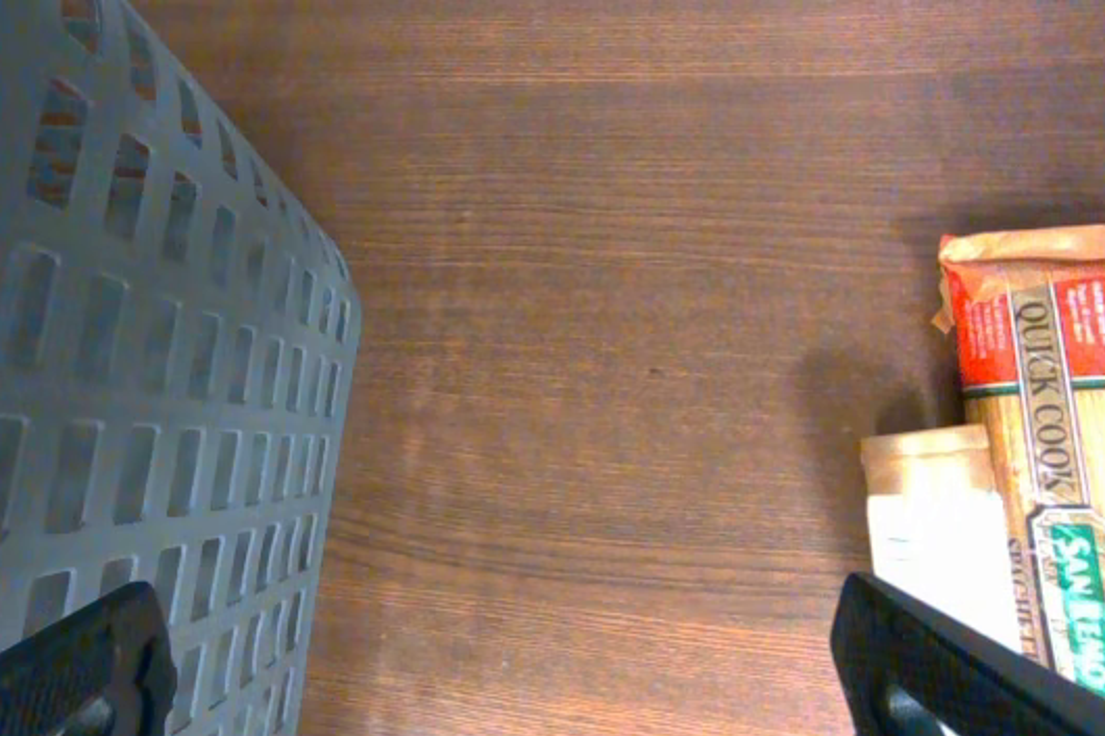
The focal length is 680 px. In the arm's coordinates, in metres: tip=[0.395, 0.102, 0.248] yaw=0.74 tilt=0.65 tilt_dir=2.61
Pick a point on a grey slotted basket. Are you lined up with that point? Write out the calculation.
Grey slotted basket: at (107, 455)
Going straight down, the gripper lands at: (610, 523)
Error right in the picture ≈ -0.114 m
Error up in the picture ≈ 0.025 m
Picture right, in the arm's axes = (cos(yaw), sin(yaw)) = (cos(0.74), sin(0.74)) = (0.738, 0.674)
Picture up, in the arm's axes = (-sin(yaw), cos(yaw)) = (-0.674, 0.738)
Move = error right × picture right + error up × picture up = -0.114 × (0.738, 0.674) + 0.025 × (-0.674, 0.738) = (-0.101, -0.058) m
Target = tip + move = (0.395, 0.102) + (-0.101, -0.058) = (0.294, 0.044) m
Distance to move = √((-0.101)² + (-0.058)²) = 0.116 m
Lined up (within 0.02 m)? 0.116 ≥ 0.02, so no
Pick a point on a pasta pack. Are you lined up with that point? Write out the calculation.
Pasta pack: at (1056, 292)
Going straight down, the gripper lands at: (610, 523)
Error right in the picture ≈ 0.194 m
Error up in the picture ≈ 0.103 m
Picture right, in the arm's axes = (cos(yaw), sin(yaw)) = (cos(0.74), sin(0.74)) = (0.738, 0.674)
Picture up, in the arm's axes = (-sin(yaw), cos(yaw)) = (-0.674, 0.738)
Move = error right × picture right + error up × picture up = 0.194 × (0.738, 0.674) + 0.103 × (-0.674, 0.738) = (0.074, 0.207) m
Target = tip + move = (0.395, 0.102) + (0.074, 0.207) = (0.469, 0.309) m
Distance to move = √(0.074² + 0.207²) = 0.220 m
Lined up (within 0.02 m)? 0.220 ≥ 0.02, so no
